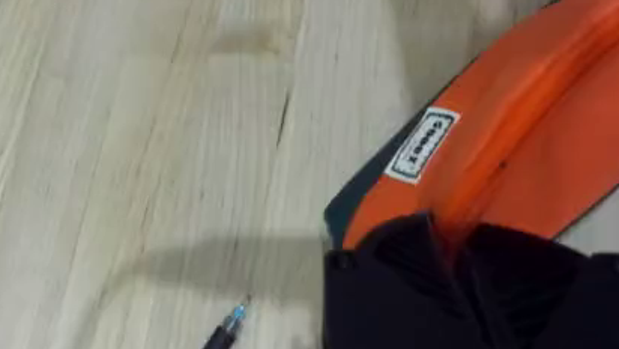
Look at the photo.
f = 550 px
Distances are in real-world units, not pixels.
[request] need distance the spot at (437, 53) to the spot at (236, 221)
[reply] Approximately 14.0 centimetres.
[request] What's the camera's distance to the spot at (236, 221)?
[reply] Approximately 27.8 centimetres.
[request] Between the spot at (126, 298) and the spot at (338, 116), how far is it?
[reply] Approximately 14.2 centimetres.
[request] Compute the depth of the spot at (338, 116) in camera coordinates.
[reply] Approximately 29.0 centimetres.
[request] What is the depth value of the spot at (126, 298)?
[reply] Approximately 27.0 centimetres.
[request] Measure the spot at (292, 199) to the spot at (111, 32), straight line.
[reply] Approximately 13.9 centimetres.
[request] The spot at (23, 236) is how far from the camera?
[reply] Approximately 28.0 centimetres.
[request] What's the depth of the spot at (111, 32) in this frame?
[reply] Approximately 30.8 centimetres.
